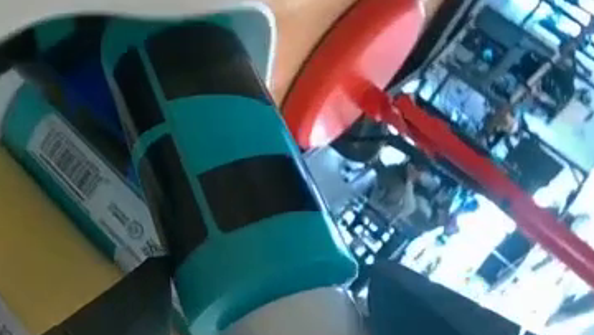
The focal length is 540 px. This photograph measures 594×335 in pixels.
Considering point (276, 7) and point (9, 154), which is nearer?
point (9, 154)

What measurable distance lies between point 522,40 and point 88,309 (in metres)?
5.083

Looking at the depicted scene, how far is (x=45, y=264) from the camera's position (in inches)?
6.11

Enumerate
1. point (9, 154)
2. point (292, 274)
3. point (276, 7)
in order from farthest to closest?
point (276, 7) > point (9, 154) > point (292, 274)

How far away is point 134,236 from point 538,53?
4.970m

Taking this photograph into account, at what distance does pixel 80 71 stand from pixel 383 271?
4.08 inches

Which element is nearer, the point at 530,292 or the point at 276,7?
the point at 276,7

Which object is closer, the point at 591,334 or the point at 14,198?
the point at 14,198

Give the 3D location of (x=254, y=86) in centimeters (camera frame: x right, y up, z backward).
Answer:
(-0.9, 1.7, -11.6)

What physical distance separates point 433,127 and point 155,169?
34.5 cm

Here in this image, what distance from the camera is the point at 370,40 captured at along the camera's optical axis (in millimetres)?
395

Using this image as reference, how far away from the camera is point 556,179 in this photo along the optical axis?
168.56 inches

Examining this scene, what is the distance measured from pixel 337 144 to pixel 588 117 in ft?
13.928

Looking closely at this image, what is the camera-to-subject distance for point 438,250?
378.3 cm

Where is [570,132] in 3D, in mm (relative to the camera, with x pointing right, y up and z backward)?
(2027, 244, -4335)

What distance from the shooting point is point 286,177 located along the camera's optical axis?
104 millimetres

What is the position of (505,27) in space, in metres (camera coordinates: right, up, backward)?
(1.686, 1.134, -4.761)

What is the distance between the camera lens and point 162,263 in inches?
3.85

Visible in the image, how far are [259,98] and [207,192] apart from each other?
2.6cm

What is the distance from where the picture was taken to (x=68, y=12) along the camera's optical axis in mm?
103

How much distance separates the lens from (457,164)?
0.415m

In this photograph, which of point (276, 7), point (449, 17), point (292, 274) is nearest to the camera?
point (292, 274)

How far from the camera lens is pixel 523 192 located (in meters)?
0.409
